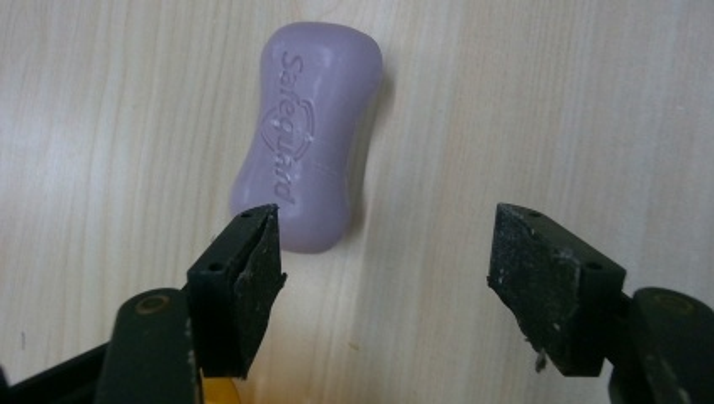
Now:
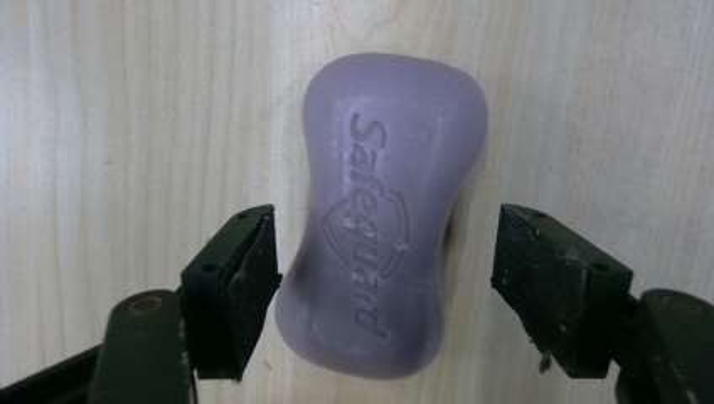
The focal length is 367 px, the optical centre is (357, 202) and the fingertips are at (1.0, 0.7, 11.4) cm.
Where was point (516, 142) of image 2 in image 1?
[415, 93]
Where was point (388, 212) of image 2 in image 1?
[301, 114]
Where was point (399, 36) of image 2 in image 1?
[337, 19]
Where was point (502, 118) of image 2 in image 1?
[406, 76]
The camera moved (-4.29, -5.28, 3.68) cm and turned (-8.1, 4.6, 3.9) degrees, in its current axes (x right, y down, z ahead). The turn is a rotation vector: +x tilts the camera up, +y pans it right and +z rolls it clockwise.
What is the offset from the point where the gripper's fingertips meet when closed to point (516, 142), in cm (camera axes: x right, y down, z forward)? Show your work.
In image 1: (415, 93)
Lens distortion: small
Without the rotation = (415, 93) rotated by (8.1, -4.6, -3.9) degrees = (378, 32)
Shift in x = 378 - 516 = -138 px
Pixels from centre = 378 - 357 = 21 px
Depth = (focal length × move right - pixels from centre × move ahead) / shift = (367 × (-4.29) - 21 × 3.68) / (-138) = (-1574.43 - 77.28) / (-138) = -1651.71 / (-138) = 12.0 cm
Right of the camera = (x - centre x) × depth / focal length = (516 - 357) × 12.0 / 367 = 5.2 cm
Down from the camera = (y - centre y) × depth / focal length = (142 - 202) × 12.0 / 367 = -2.0 cm
From the fingertips = (right, down, depth) - fingertips = (5.2, -2.0, 12.0) - (1.0, 0.7, 11.4) = (4.2, -2.7, 0.6) cm
Between the fingers? no
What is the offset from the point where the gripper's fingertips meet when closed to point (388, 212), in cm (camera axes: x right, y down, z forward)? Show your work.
In image 1: (301, 114)
Lens distortion: small
Without the rotation = (301, 114) rotated by (8.1, -4.6, -3.9) degrees = (259, 60)
Shift in y = 60 - 212 = -152 px
Pixels from centre = 60 - 202 = -142 px
Depth = (focal length × move down - pixels from centre × move ahead) / shift = (367 × (-5.28) - (-142) × 3.68) / (-152) = (-1937.76 - (-522.56)) / (-152) = -1415.2 / (-152) = 9.3 cm
Right of the camera = (x - centre x) × depth / focal length = (388 - 357) × 9.3 / 367 = 0.8 cm
Down from the camera = (y - centre y) × depth / focal length = (212 - 202) × 9.3 / 367 = 0.3 cm
From the fingertips = (right, down, depth) - fingertips = (0.8, 0.3, 9.3) - (1.0, 0.7, 11.4) = (-0.2, -0.4, -2.1) cm
Between the fingers? maybe
